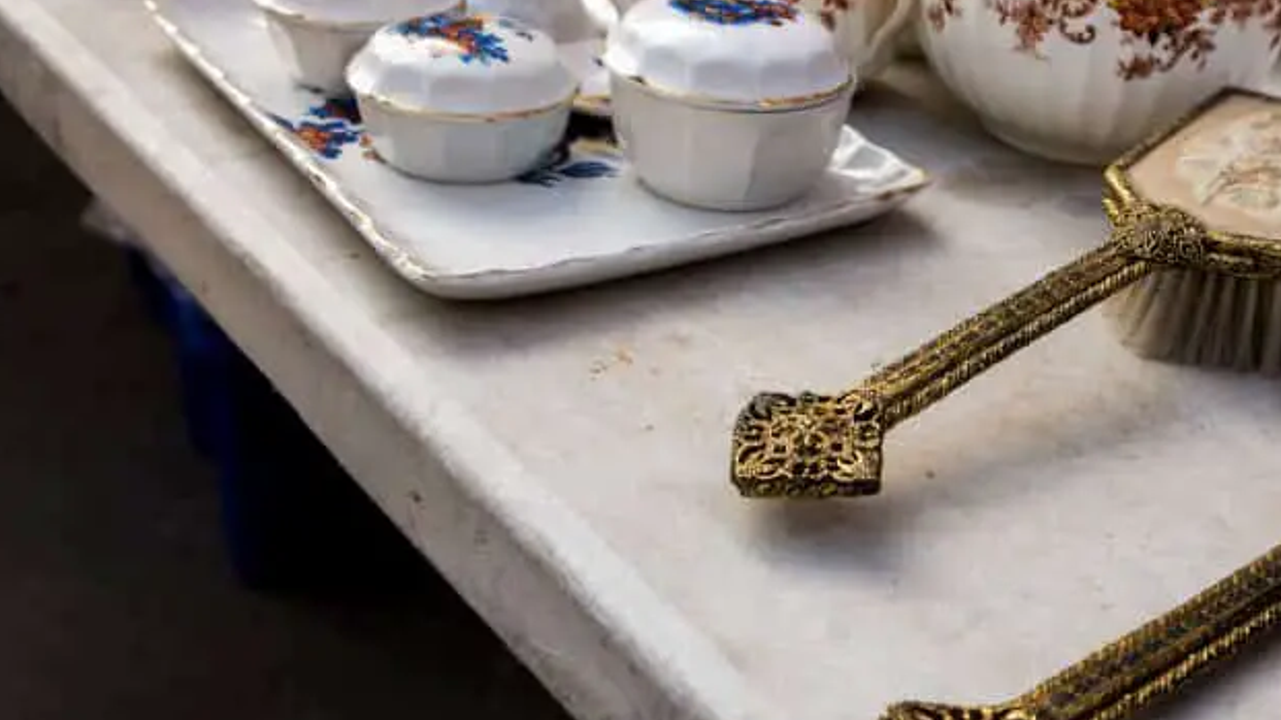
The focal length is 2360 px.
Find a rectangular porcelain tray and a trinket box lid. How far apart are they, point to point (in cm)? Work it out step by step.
Rectangular porcelain tray: pixel (498, 215), depth ≈ 78.2 cm
Trinket box lid: pixel (727, 48), depth ≈ 77.6 cm
Gap in the image plane ≈ 9.4 cm
Depth gap = 78.2 - 77.6 = 0.6 cm
Distance = √(gap in the image plane² + depth gap²) = √(9.4² + 0.6²) = 9.4 cm
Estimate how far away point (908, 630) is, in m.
0.641
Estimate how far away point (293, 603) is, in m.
1.356
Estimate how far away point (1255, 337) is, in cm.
76.7
